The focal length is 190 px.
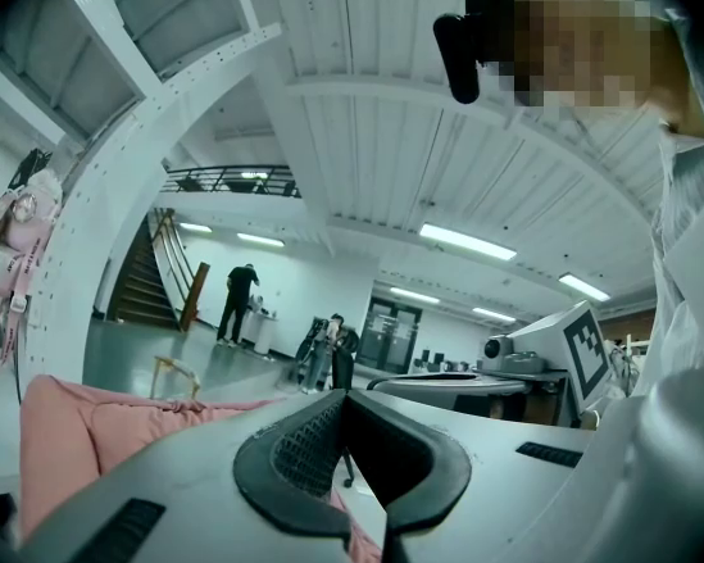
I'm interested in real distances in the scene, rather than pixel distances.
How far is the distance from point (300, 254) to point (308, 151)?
2.571m

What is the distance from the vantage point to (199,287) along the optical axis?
2.933 metres

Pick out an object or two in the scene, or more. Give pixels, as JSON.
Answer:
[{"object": "pink armchair", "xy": [94, 437]}]

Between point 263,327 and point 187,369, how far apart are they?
2.897 metres

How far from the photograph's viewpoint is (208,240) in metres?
4.253

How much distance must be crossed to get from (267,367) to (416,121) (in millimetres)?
3499

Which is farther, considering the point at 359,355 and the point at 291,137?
the point at 359,355

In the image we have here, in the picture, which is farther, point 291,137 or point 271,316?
point 271,316

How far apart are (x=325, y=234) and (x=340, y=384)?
2637 millimetres

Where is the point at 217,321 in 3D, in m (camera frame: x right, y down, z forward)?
(-2.985, 0.853, 3.711)

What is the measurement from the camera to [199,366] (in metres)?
1.700

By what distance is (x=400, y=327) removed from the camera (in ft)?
15.735

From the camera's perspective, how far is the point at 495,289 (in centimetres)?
372.3

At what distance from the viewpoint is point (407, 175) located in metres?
1.996

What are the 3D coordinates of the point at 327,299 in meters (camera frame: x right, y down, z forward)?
(-0.498, 0.367, 3.957)

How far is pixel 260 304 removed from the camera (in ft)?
12.438

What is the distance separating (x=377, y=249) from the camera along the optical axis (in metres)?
3.776

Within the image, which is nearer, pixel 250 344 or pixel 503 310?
pixel 250 344
